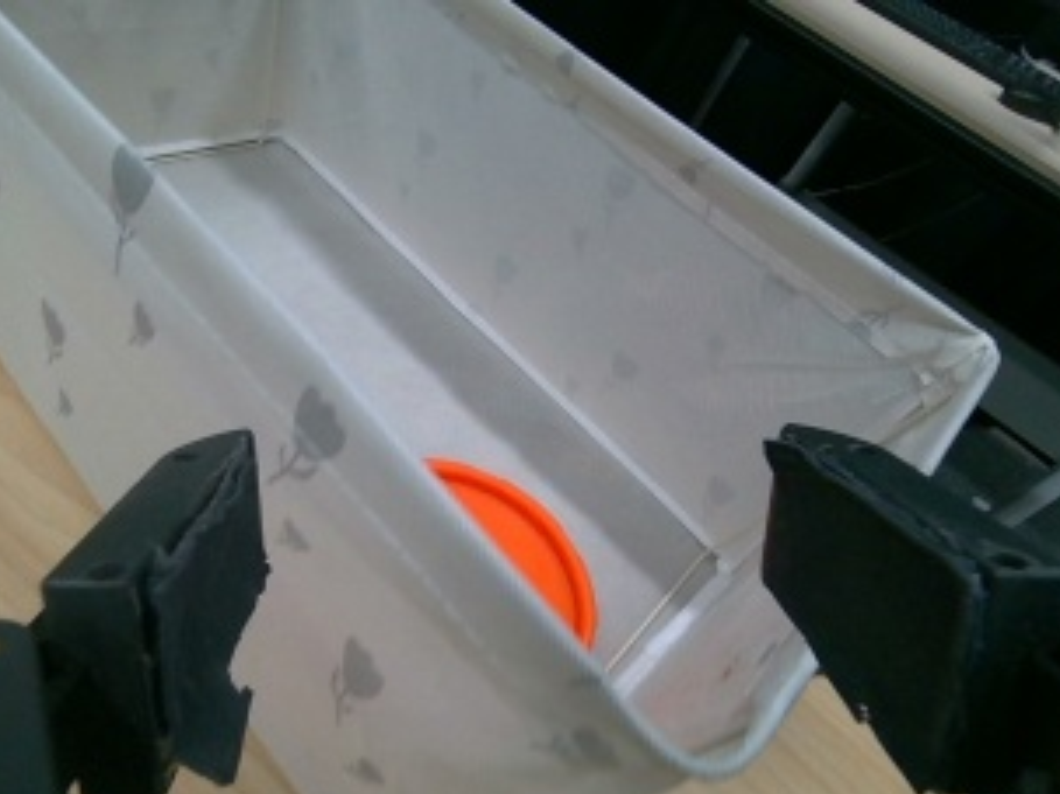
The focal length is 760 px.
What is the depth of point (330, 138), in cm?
55.6
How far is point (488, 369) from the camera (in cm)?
49.2
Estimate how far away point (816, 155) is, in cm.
156.2
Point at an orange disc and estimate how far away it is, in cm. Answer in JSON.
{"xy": [519, 533], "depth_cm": 40.0}
